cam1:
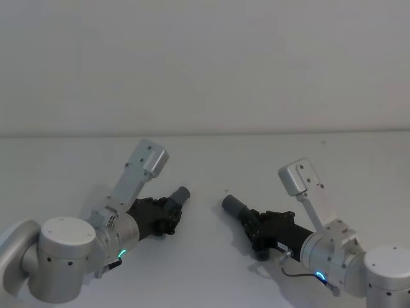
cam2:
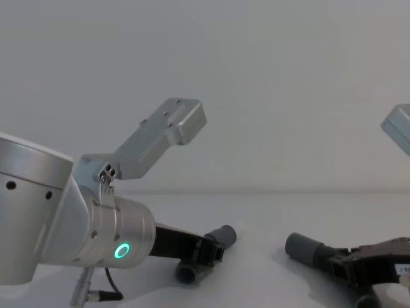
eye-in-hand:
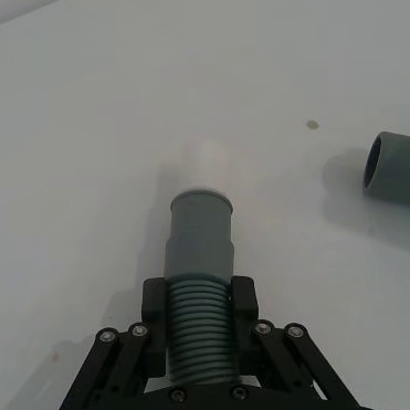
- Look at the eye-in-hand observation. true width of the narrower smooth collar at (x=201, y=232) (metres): 0.022
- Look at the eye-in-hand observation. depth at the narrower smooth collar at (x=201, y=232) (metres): 0.152
